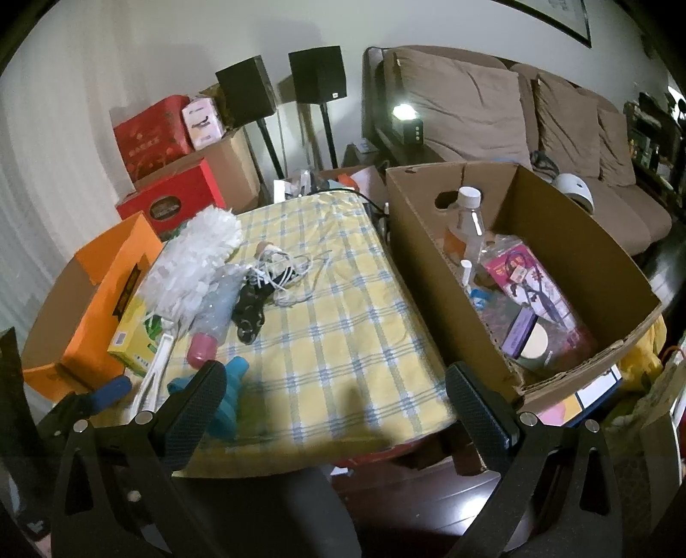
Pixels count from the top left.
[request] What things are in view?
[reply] There is a table with a checked cloth, a fluffy white duster, bundled cables, several boxes, two black speakers and a sofa with cushions.
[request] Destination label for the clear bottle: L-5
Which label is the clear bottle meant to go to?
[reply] The clear bottle should go to L-5.
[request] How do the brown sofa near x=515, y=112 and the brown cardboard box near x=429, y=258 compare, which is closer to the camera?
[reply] brown cardboard box
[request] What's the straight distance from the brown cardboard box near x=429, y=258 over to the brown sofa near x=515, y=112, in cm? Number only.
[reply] 101.9
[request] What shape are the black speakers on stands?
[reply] They are boxy, like cubes.
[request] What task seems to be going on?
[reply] Possibly tidying items from a table into boxes.
